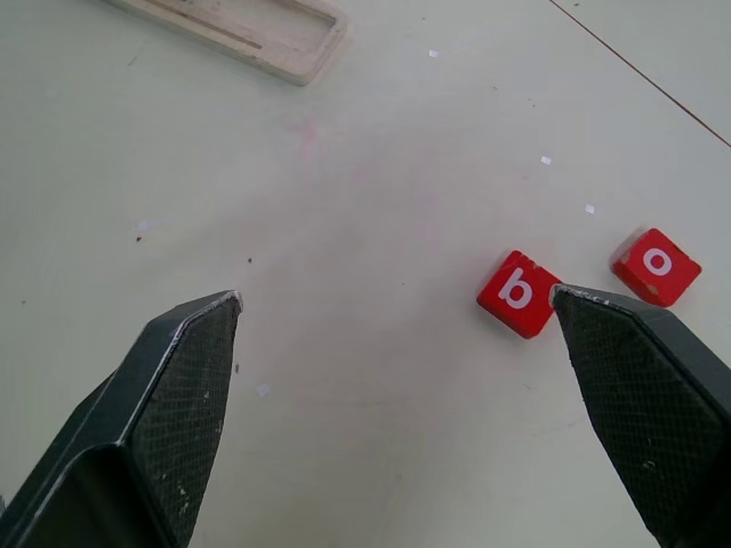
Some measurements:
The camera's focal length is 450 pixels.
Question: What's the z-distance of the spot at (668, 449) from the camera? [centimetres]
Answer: Approx. 6.6 centimeters.

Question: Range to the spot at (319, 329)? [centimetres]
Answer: Approx. 19.9 centimeters.

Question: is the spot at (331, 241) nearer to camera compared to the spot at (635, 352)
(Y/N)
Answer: N.

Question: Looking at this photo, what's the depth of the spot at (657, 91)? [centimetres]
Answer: Approx. 26.1 centimeters.

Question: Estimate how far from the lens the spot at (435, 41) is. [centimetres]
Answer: Approx. 26.6 centimeters.

